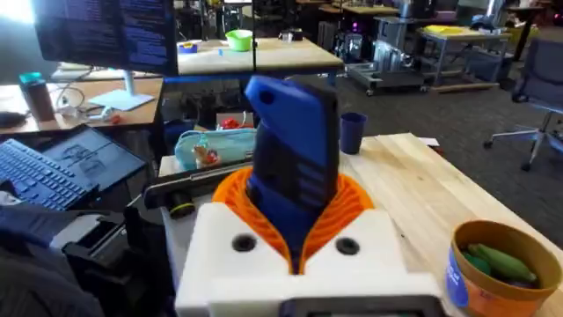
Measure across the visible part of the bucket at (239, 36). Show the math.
Real size: about 19.3 cm
Opposite edges: (227, 40), (251, 40)
Apparent size = 251 - 227 = 24 px
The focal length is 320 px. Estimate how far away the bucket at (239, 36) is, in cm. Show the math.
Depth = focal length * real size / apparent size = 320 * 19.3 / 24 = 257.3 cm
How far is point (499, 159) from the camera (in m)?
2.789
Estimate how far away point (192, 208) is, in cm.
26.2
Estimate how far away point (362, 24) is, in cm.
509.9
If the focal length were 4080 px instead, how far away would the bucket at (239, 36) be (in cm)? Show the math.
Depth = focal length * real size / apparent size = 4080 * 19.3 / 24 = 3281.0 cm
